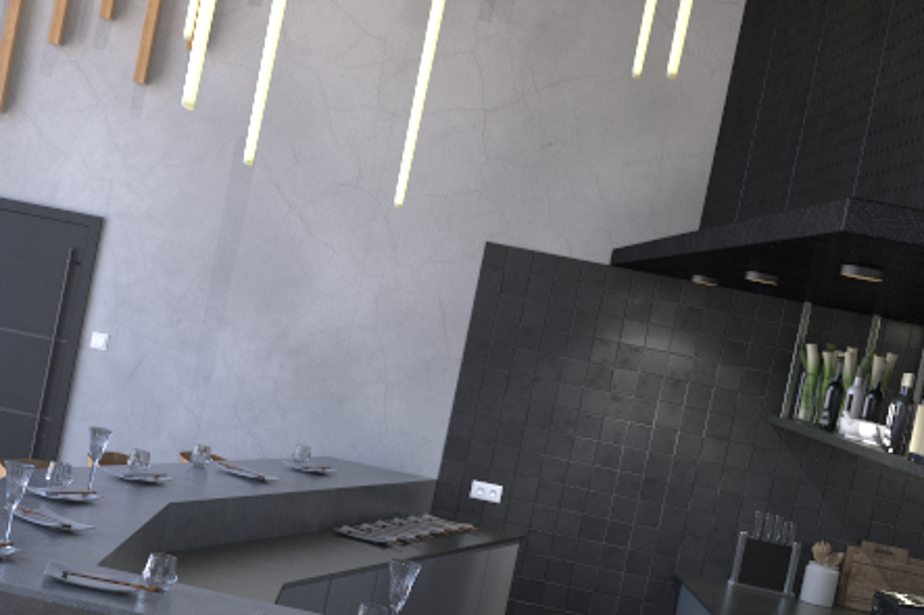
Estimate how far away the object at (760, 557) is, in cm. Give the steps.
Endpoints: (775, 513), (758, 589)
Actual size ≈ 37.0 cm
Size in pixels = sqrt((775 - 758)^2 + (589 - 513)^2) = 78 px
Focal length ≈ 1850 px
Depth = focal length * actual size / size in pixels = 1850 * 37.0 / 78 = 877.6 cm
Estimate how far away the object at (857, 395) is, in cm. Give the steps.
Endpoints: (871, 352), (847, 426)
Actual size ≈ 34.8 cm
Size in pixels = sqrt((871 - 847)^2 + (426 - 352)^2) = 78 px
Depth = focal length * actual size / size in pixels = 1850 * 34.8 / 78 = 825.4 cm
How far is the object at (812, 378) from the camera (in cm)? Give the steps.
Endpoints: (814, 343), (809, 421)
Actual size ≈ 36.7 cm
Size in pixels = sqrt((814 - 809)^2 + (421 - 343)^2) = 78 px
Depth = focal length * actual size / size in pixels = 1850 * 36.7 / 78 = 870.4 cm
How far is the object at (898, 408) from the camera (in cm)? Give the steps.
Endpoints: (904, 373), (897, 454)
Actual size ≈ 30.8 cm
Size in pixels = sqrt((904 - 897)^2 + (454 - 373)^2) = 81 px
Depth = focal length * actual size / size in pixels = 1850 * 30.8 / 81 = 703.5 cm
